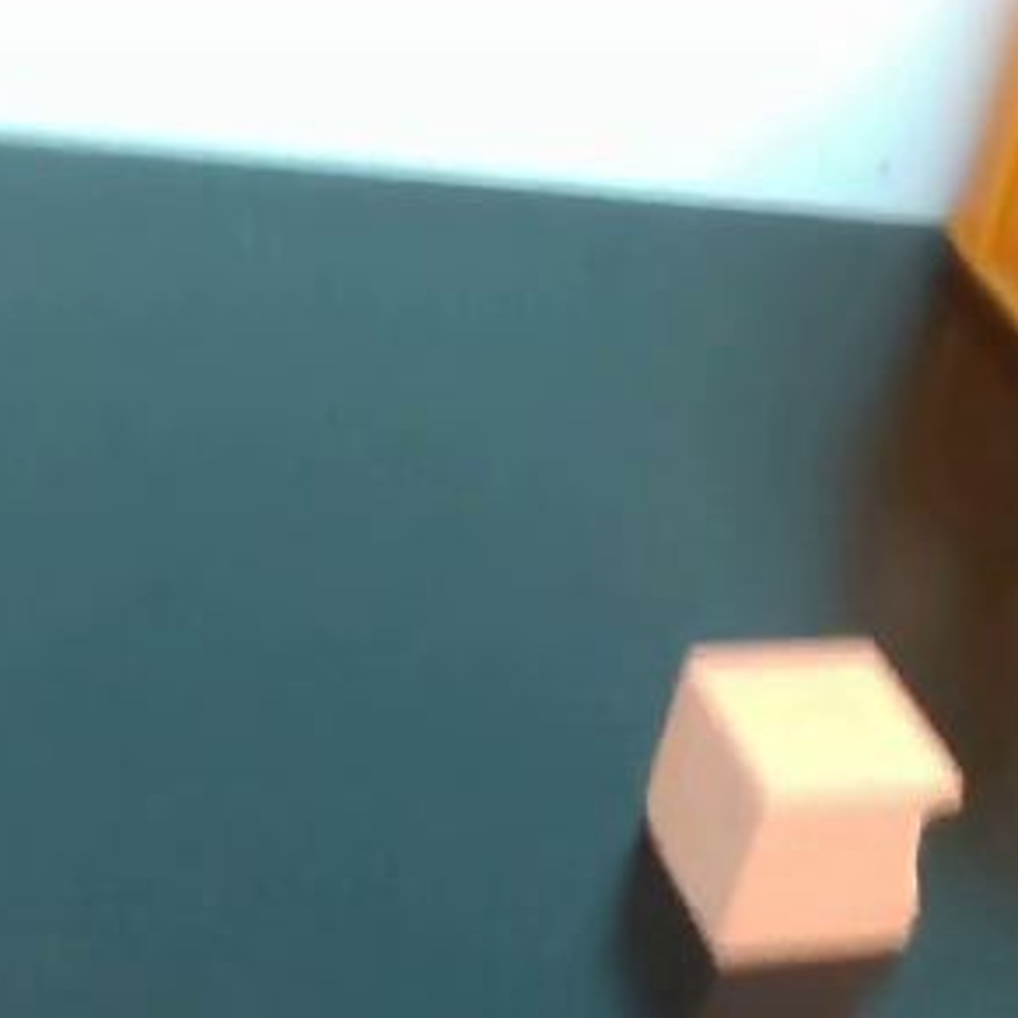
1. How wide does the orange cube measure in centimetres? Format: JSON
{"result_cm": 5.6}
